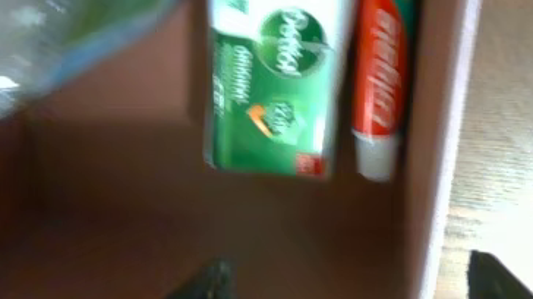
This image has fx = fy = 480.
the container at (57, 210) forward distance from tips along the approach axis = 133 millimeters
lateral move to align with the container at (57, 210) = left by 150 millimeters
